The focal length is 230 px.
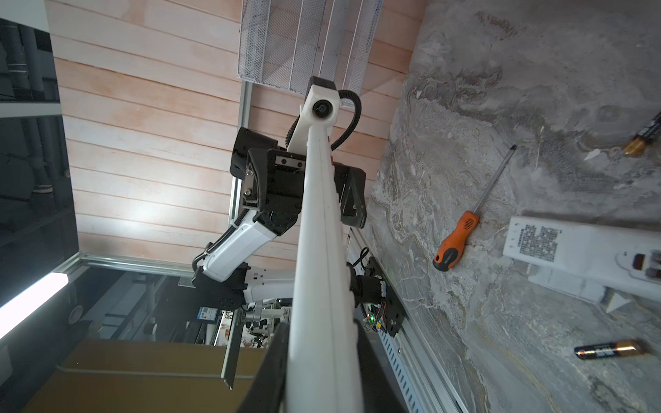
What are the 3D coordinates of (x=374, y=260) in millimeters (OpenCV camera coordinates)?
(165, 150, 639)

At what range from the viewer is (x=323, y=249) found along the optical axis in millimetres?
82

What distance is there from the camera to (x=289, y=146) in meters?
0.289

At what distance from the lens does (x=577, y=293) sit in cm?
22.4

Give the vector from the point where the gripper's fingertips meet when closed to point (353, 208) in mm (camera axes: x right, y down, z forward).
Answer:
(45, -44, 177)

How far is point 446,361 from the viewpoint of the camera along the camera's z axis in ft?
1.194

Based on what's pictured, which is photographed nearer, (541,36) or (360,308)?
(541,36)

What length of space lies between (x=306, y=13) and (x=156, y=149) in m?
0.563

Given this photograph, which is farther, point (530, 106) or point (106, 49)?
point (106, 49)

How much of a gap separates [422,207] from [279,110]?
0.486m

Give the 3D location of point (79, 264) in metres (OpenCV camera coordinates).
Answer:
(-0.782, 0.190, 0.765)

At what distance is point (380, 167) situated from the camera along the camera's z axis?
2.322ft

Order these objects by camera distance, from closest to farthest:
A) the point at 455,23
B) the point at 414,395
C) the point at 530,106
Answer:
the point at 530,106
the point at 414,395
the point at 455,23

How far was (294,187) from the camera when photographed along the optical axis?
287mm

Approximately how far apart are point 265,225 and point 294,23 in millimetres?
494

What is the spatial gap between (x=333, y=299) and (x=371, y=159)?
2.501 feet

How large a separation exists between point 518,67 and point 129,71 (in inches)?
34.04

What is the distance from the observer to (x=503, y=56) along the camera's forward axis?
0.347 meters

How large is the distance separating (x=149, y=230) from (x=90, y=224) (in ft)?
0.602

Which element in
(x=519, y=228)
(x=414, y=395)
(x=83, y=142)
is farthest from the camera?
(x=83, y=142)

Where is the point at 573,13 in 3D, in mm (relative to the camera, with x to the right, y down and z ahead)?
(299, -205, 267)

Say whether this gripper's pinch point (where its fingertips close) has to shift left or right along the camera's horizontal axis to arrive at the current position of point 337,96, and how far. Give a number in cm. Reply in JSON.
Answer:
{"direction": "right", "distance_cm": 2.4}

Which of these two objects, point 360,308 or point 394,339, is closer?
point 394,339

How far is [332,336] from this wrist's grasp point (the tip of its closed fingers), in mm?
36

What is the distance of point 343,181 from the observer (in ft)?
0.926

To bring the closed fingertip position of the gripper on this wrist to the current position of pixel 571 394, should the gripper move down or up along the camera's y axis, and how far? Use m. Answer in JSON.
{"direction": "down", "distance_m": 0.120}

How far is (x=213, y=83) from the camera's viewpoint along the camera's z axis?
0.658 metres
